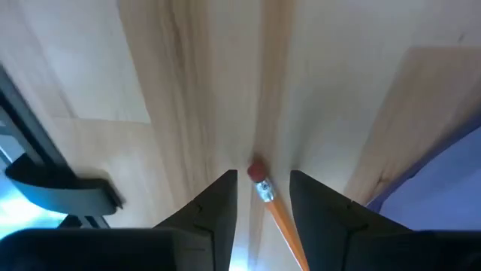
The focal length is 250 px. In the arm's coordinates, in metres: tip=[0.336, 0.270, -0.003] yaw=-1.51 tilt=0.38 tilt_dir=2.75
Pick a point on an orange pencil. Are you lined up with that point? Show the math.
Orange pencil: pixel (258, 169)
Where the gripper would land: (264, 178)
Gap right in the picture ≈ -0.003 m
Gap up in the picture ≈ 0.003 m
Picture right, in the arm's axes = (cos(yaw), sin(yaw)) = (cos(-1.51), sin(-1.51)) = (0.061, -0.998)
Picture up, in the arm's axes = (-sin(yaw), cos(yaw)) = (0.998, 0.061)
Move = gap right × picture right + gap up × picture up = -0.003 × (0.061, -0.998) + 0.003 × (0.998, 0.061) = (0.003, 0.003) m
New position = tip + move = (0.336, 0.270) + (0.003, 0.003) = (0.339, 0.273) m
Distance to move = √(0.003² + 0.003²) = 0.004 m
Lined up (within 0.02 m)? 0.004 < 0.02, so yes
